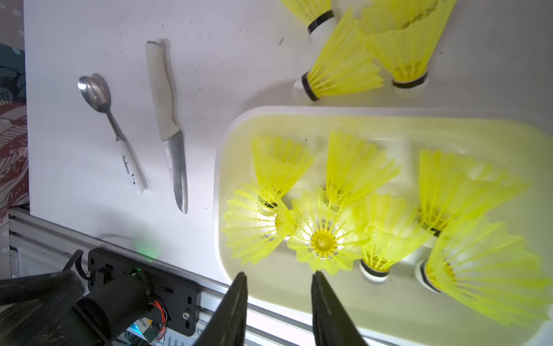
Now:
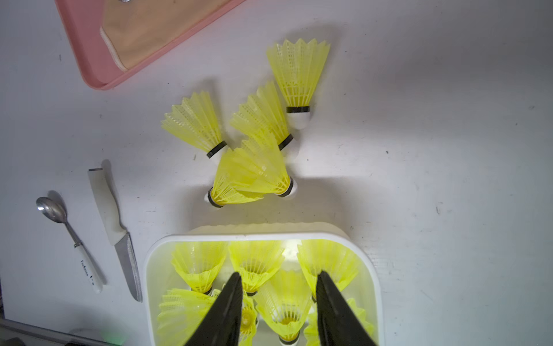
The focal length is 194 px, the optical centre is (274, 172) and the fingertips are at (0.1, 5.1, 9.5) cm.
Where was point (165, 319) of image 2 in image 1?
[232, 219]
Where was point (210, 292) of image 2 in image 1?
[284, 199]
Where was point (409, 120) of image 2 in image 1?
out of view
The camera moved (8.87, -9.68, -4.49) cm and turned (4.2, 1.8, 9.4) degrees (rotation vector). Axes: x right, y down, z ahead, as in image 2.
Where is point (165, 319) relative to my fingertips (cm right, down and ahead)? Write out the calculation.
In image 1: (232, 219)
Lens distortion: small, but non-square pixels can throw off triangulation
Estimated depth: about 22.1 cm
Right of the camera: about -12.5 cm
Down from the camera: about 15.7 cm
From the fingertips = (right, down, depth) - fingertips = (-12.5, 15.7, 22.1) - (0.1, 5.1, 9.5) = (-12.6, 10.6, 12.6) cm
Between the fingers? no
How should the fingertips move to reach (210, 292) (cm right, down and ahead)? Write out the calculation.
In image 1: (284, 199)
Lens distortion: small, but non-square pixels can throw off triangulation
Estimated depth: about 25.0 cm
Right of the camera: about -8.3 cm
Down from the camera: about 14.4 cm
From the fingertips = (right, down, depth) - fingertips = (-8.3, 14.4, 25.0) - (0.1, 5.1, 9.5) = (-8.4, 9.3, 15.5) cm
Between the fingers? no
